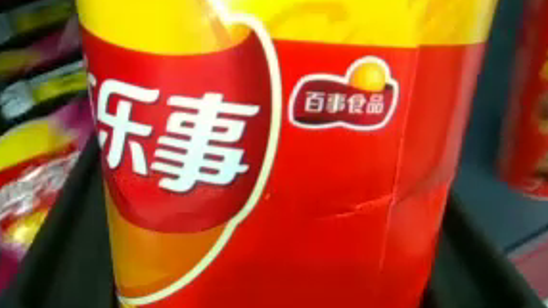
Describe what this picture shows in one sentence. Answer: A red and yellow snack package with white Chinese lettering fills the middle of the view, with colourful shiny packets on the left and another red item at the right edge.
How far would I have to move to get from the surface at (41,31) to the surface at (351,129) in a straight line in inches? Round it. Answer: Around 16 in.
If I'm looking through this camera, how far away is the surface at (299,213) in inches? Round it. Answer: Around 3 in.
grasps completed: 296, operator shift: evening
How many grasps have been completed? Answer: 296 grasps
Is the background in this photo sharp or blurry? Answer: Blurry
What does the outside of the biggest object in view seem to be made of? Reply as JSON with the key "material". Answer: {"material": "glossy plastic or coated paper"}
